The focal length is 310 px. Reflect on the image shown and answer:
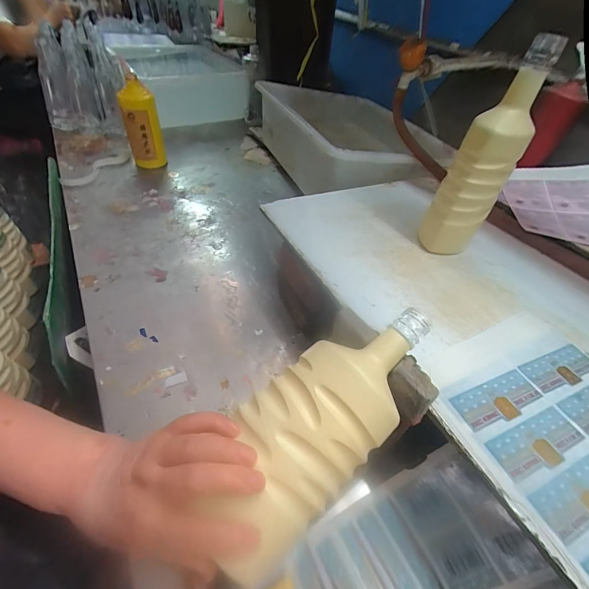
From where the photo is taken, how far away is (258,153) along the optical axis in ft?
2.909

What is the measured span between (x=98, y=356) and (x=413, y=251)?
47.5cm

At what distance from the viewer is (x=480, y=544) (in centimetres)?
27.3

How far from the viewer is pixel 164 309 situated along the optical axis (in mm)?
497

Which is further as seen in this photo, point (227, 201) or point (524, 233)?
point (227, 201)

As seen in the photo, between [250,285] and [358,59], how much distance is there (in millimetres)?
817

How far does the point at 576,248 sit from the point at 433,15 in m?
0.530

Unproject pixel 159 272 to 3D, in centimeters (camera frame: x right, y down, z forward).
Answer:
(-23.7, -3.9, 55.3)

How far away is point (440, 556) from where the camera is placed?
0.946 feet

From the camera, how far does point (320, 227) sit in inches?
20.41

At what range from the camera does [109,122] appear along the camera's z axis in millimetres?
812

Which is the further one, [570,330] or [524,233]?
[524,233]

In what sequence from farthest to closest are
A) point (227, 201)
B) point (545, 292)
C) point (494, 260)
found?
point (227, 201)
point (494, 260)
point (545, 292)

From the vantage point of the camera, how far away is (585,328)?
0.384 meters

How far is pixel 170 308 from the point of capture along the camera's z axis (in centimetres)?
50.1

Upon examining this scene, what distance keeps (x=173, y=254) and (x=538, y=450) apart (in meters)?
0.575

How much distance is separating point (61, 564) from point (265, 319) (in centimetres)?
34.2

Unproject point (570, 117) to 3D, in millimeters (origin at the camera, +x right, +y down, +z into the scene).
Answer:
(509, -327, 580)

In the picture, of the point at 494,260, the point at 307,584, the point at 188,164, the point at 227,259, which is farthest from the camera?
the point at 188,164

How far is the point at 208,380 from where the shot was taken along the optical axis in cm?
42.1

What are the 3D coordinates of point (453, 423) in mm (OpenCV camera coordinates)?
(142, 115, 282)

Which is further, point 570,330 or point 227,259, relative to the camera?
point 227,259

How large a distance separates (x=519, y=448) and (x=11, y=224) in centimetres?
105.0
